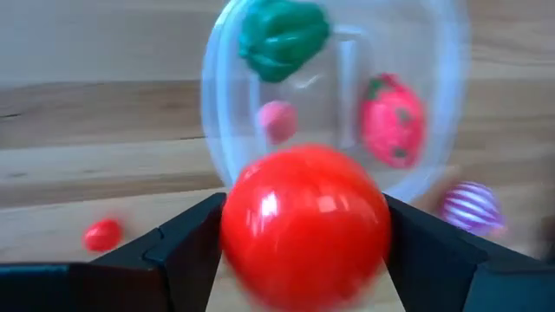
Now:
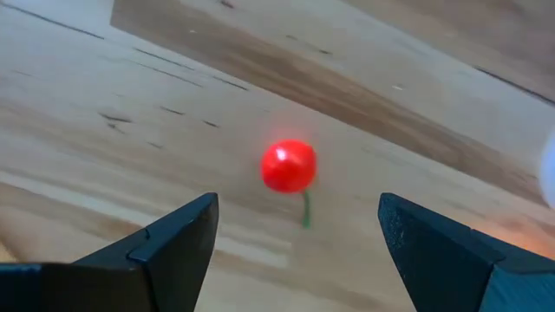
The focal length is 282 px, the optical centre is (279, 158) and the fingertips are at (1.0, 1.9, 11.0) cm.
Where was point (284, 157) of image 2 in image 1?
[98, 233]
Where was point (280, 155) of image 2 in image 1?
[92, 232]
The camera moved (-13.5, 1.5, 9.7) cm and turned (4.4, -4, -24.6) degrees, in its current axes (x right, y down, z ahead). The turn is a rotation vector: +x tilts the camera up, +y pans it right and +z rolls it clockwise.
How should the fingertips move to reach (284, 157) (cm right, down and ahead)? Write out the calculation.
Same point in image 1: (98, 233)
Lens distortion: small
With the camera's turn undone = (98, 233) rotated by (-4.4, 4, 24.6) degrees = (104, 176)
Shift in x = 104 - 284 = -180 px
Pixels from centre = 104 - 279 = -175 px
Depth = (focal length * move right - pixels from centre * move ahead) / shift = (282 * (-13.5) - (-175) * 9.7) / (-180) = (-3807 - (-1697.5)) / (-180) = -2109.5 / (-180) = 11.7 cm
Right of the camera = (x - centre x) * depth / focal length = (284 - 279) * 11.7 / 282 = 0.2 cm
Down from the camera = (y - centre y) * depth / focal length = (157 - 158) * 11.7 / 282 = 0.0 cm
From the fingertips = (right, down, depth) - fingertips = (0.2, 0.0, 11.7) - (1.0, 1.9, 11.0) = (-0.8, -1.9, 0.7) cm
If I closed now, would that point be between the fingertips? maybe
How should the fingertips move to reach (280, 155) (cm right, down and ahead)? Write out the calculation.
Same point in image 1: (92, 232)
Lens distortion: small
With the camera's turn undone = (92, 232) rotated by (-4.4, 4, 24.6) degrees = (99, 172)
Shift in x = 99 - 280 = -181 px
Pixels from centre = 99 - 279 = -180 px
Depth = (focal length * move right - pixels from centre * move ahead) / shift = (282 * (-13.5) - (-180) * 9.7) / (-181) = (-3807 - (-1746)) / (-181) = -2061 / (-181) = 11.4 cm
Right of the camera = (x - centre x) * depth / focal length = (280 - 279) * 11.4 / 282 = 0.0 cm
Down from the camera = (y - centre y) * depth / focal length = (155 - 158) * 11.4 / 282 = -0.1 cm
From the fingertips = (right, down, depth) - fingertips = (0.0, -0.1, 11.4) - (1.0, 1.9, 11.0) = (-1.0, -2.0, 0.4) cm
If I closed now, would that point be between the fingertips? maybe
